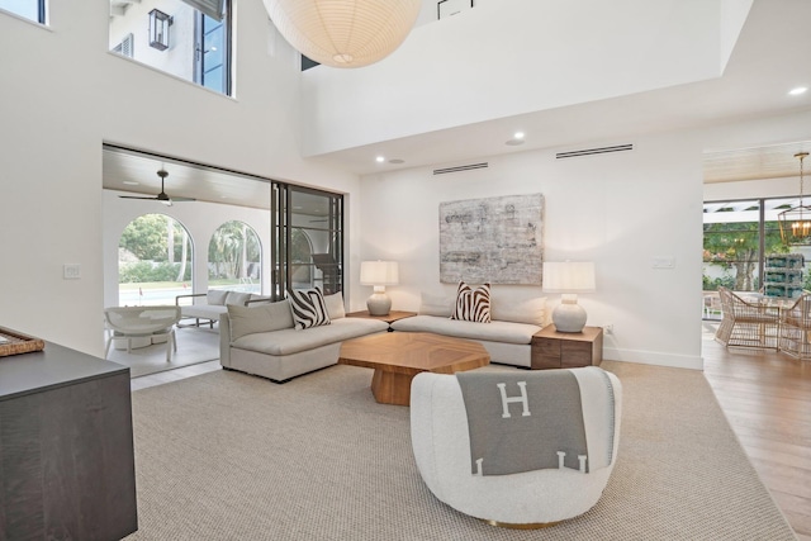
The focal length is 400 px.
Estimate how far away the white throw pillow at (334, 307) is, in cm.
534.0
